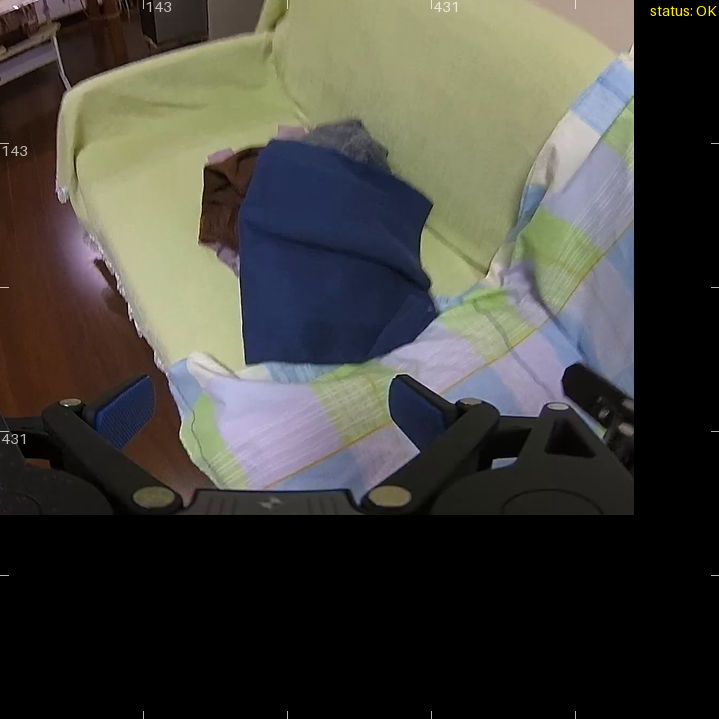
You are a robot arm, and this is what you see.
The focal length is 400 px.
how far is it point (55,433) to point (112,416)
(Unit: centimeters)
2.8cm

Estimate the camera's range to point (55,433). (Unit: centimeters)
7.1cm

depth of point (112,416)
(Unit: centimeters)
9.9cm

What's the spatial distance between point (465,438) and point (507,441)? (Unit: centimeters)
1.7cm

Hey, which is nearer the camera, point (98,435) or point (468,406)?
point (98,435)

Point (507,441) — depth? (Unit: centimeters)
8.6cm

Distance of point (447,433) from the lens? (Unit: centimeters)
8.2cm

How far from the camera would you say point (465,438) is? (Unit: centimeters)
7.9cm

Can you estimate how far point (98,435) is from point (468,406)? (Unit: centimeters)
9.4cm

